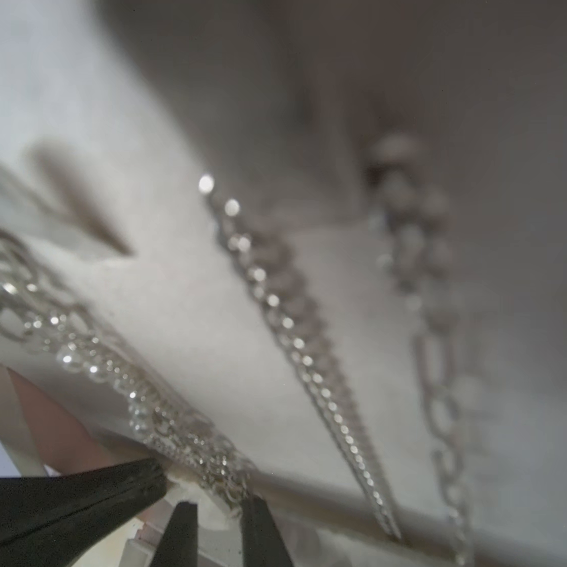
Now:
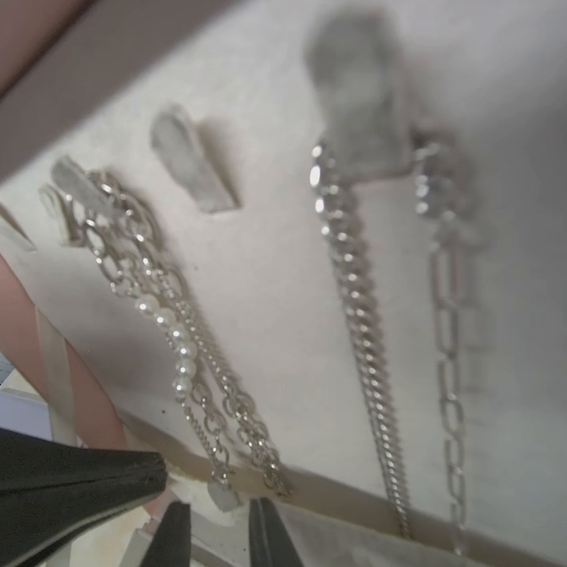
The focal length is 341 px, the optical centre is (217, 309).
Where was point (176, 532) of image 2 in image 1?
on the gripper
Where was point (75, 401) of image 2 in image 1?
[39, 435]
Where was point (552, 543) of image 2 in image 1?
out of view
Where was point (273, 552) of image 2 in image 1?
on the gripper
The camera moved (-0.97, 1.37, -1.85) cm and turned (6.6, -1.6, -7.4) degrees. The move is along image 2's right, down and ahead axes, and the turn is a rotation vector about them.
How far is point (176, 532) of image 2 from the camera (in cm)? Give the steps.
Same point in image 1: it moves with the camera, so can't triangulate
Depth ≈ 8.0 cm
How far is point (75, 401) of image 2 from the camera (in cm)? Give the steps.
Same point in image 1: (39, 435)
Lens distortion: small, but non-square pixels can throw off triangulation
Depth ≈ 14.1 cm
